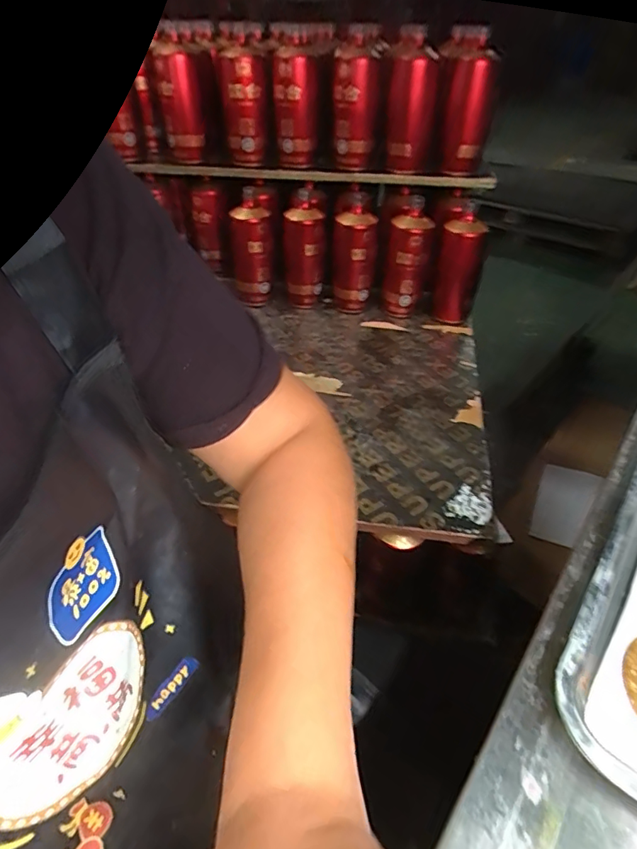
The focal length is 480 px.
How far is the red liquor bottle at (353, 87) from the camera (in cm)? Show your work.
Opposite edges: (358, 23), (351, 170)
True size: about 27.1 cm
Size in the image = sqrt((358 - 351)^2 + (170 - 23)^2) = 147 px
Distance = focal length * true size / size in the image = 480 * 27.1 / 147 = 88.5 cm
